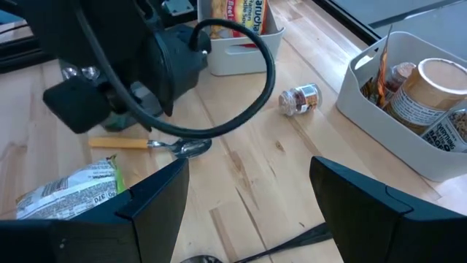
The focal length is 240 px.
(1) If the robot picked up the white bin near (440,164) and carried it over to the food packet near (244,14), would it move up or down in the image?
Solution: Up
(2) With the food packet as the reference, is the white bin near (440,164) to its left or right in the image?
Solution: Right
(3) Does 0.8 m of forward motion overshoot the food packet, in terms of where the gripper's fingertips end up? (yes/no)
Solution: Yes
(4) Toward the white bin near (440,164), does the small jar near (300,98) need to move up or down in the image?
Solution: Down
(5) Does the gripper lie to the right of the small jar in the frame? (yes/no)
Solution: No
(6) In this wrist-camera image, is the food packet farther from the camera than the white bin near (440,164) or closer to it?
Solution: Farther
